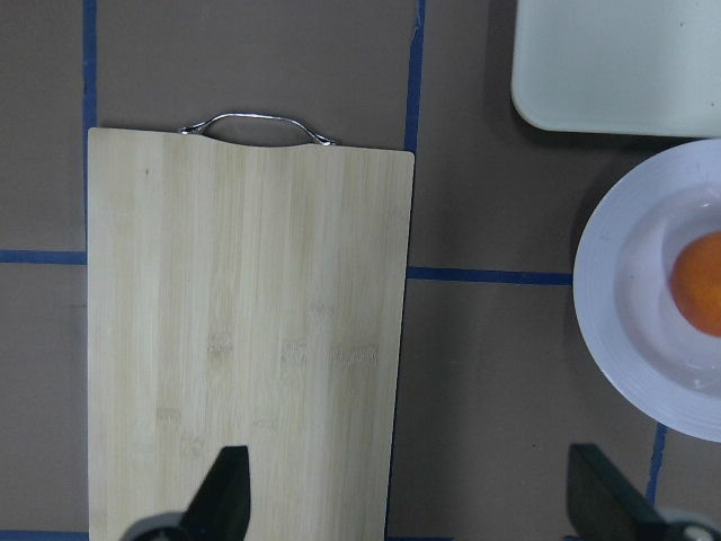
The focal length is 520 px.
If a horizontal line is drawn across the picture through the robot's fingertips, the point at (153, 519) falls below it.
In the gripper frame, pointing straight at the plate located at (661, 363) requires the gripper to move down.
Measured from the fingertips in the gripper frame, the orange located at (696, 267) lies 25 centimetres to the right, 4 centimetres up and 25 centimetres forward.
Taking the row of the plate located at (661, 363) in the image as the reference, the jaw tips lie below it.
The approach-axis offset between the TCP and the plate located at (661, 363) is 27 centimetres.
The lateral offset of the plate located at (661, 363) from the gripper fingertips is 24 centimetres to the right.
